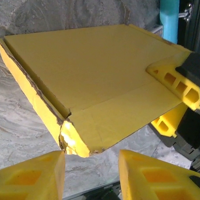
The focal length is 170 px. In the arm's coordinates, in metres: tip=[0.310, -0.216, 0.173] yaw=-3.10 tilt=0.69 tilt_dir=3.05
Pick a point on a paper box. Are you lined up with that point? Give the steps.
Paper box: pixel (90, 76)
Spot straight below the gripper: (76, 145)
Offset right in the image ~ 0.047 m
Offset up in the image ~ 0.015 m
Image right, in the arm's axes = (cos(yaw), sin(yaw)) = (cos(-3.10), sin(-3.10)) = (-0.999, -0.042)
Image up, in the arm's axes = (-sin(yaw), cos(yaw)) = (0.042, -0.999)
Move = offset right * image right + offset up * image up = 0.047 * (-0.999, -0.042) + 0.015 * (0.042, -0.999) = (-0.046, -0.017) m
Target = tip + move = (0.310, -0.216) + (-0.046, -0.017) = (0.264, -0.233) m
Length of the move = sqrt((-0.046)**2 + (-0.017)**2) = 0.049 m
Lined up (within 0.02 m)? 0.049 >= 0.02, so no
